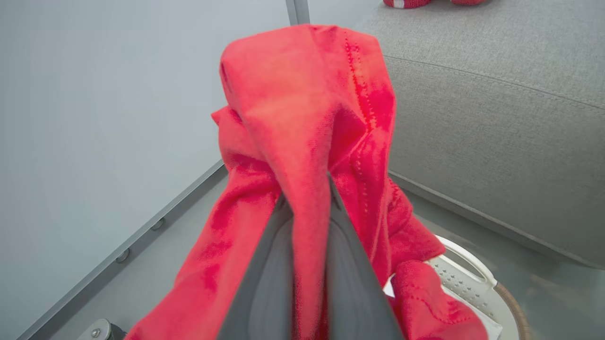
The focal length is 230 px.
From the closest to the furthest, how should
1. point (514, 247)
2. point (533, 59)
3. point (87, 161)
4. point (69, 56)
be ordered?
point (533, 59) → point (69, 56) → point (87, 161) → point (514, 247)

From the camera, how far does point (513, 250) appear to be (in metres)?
0.430

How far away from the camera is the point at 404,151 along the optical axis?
15.52 inches

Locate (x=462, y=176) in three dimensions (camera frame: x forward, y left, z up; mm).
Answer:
(351, -246, -23)

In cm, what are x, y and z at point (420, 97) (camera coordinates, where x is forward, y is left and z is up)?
(32.5, -16.8, 9.1)

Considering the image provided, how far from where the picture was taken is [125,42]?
355mm

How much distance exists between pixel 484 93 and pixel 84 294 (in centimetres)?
88.0

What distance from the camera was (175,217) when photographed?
611 millimetres

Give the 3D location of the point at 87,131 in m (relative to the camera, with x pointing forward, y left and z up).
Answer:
(0.364, 0.358, 0.051)

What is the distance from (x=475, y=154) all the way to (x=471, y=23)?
0.184m

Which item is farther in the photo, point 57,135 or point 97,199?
point 97,199

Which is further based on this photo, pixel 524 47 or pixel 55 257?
pixel 55 257

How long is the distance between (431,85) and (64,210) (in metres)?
0.632

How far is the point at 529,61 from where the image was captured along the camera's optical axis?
0.260m

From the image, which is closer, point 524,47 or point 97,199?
point 524,47

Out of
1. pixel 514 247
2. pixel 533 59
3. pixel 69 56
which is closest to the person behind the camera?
pixel 533 59

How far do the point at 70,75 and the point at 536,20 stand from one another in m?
0.659

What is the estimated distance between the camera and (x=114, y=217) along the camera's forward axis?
1.497ft

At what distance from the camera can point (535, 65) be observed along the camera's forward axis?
256 millimetres

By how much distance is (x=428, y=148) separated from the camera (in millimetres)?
356

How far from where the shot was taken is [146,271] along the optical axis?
0.527 m

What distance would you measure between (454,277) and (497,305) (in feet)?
0.193

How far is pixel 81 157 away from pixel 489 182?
0.652 m
